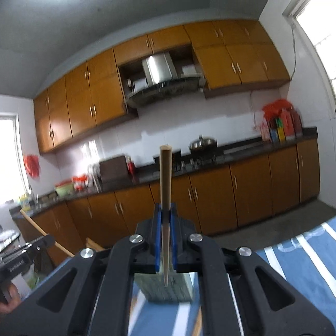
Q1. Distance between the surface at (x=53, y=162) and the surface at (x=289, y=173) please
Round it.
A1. 3.3 meters

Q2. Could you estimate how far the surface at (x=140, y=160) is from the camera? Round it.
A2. 2.0 meters

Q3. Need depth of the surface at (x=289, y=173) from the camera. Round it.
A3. 1.3 meters

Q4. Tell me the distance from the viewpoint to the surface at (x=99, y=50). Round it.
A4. 1.6 meters

